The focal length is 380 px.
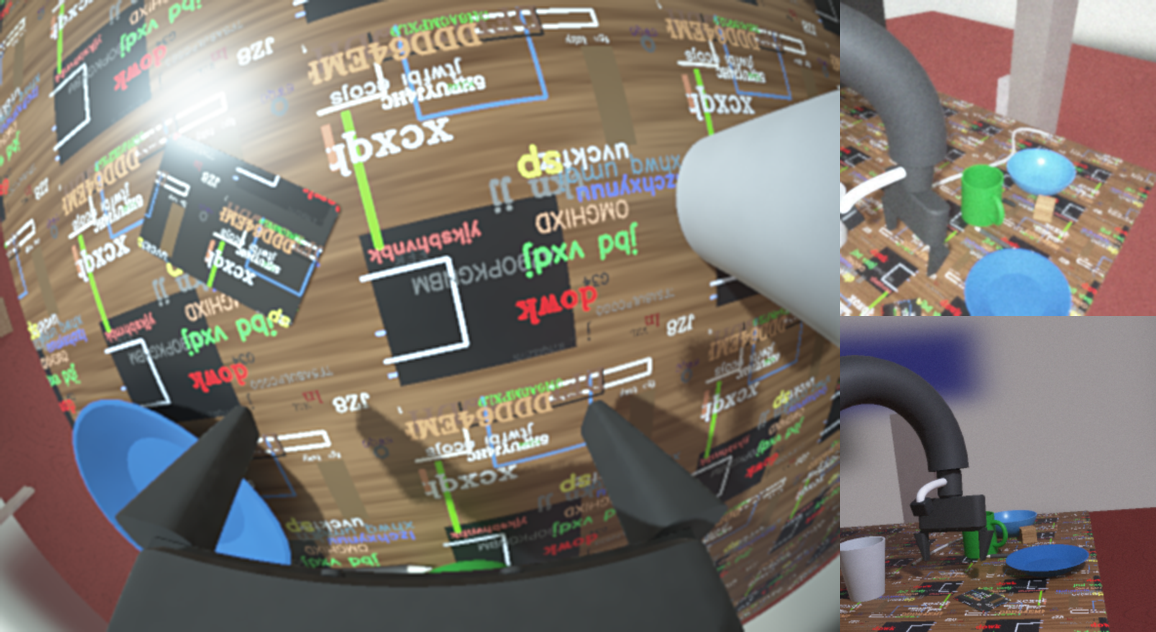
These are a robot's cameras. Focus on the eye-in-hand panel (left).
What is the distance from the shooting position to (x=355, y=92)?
122mm

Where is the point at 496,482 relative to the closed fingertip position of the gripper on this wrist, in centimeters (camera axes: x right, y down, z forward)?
(3.7, 4.7, 5.6)

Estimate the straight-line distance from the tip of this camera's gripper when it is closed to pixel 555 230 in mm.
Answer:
87

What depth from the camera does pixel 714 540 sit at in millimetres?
196

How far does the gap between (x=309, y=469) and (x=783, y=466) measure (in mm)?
331

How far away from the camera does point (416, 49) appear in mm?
116

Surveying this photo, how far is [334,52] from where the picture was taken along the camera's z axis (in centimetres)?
11.6

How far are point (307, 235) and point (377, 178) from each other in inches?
1.33

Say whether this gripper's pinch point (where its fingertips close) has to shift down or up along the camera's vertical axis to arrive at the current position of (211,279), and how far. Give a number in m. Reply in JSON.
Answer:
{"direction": "up", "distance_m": 0.050}

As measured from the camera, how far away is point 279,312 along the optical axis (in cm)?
14.6

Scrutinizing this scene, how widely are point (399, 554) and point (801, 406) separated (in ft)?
0.935

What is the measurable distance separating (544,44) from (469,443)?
6.68 inches

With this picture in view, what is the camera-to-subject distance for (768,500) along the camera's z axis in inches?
7.33

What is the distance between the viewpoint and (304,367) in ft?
0.507

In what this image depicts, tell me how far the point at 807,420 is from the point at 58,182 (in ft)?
1.640

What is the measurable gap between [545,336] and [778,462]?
0.768 ft

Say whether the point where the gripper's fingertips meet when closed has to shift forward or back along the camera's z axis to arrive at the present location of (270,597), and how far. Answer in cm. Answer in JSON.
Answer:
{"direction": "back", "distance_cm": 6.5}

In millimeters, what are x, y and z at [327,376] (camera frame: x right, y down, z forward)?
(-39, 25, 155)

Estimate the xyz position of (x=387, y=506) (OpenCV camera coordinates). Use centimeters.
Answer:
(-1.6, 9.7, 17.7)

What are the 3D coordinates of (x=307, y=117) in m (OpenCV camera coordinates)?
(-0.042, -0.074, 0.124)

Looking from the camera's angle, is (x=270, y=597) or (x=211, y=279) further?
(x=211, y=279)

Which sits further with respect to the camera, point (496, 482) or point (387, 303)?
point (496, 482)

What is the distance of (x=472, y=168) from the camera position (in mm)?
130

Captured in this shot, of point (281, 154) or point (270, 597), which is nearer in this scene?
point (270, 597)

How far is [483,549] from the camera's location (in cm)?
18.7
